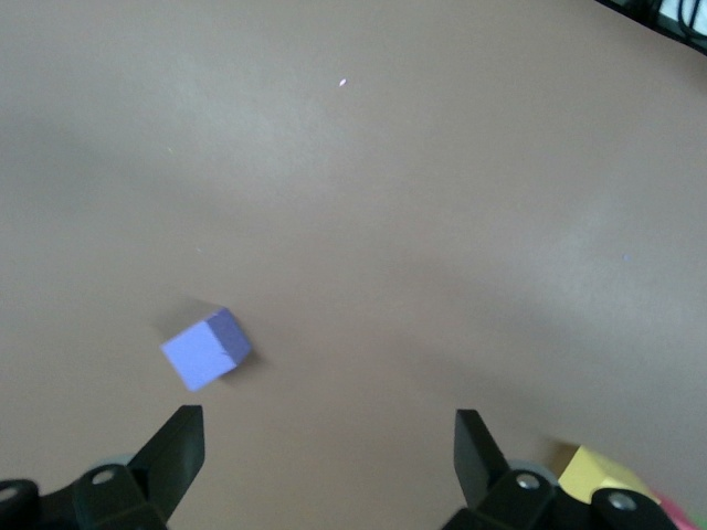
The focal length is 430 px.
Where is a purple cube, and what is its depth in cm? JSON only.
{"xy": [208, 349], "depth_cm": 44.9}
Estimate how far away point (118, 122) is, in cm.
47.8
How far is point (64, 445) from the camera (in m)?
0.545
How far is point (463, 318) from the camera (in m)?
0.486
